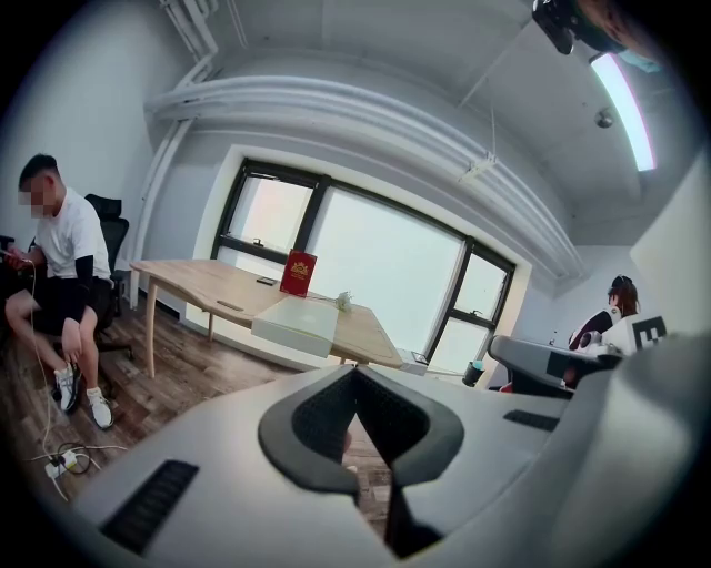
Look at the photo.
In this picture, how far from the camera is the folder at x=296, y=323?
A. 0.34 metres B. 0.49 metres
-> B.
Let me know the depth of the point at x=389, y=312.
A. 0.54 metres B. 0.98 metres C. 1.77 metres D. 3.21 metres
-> C.
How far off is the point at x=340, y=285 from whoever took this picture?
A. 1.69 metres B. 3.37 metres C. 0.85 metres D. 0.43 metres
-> A.
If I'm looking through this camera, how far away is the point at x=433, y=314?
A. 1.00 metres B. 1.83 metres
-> B.
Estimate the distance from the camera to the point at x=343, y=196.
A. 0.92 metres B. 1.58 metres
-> B.
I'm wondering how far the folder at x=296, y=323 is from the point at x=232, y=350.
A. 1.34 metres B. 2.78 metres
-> A.
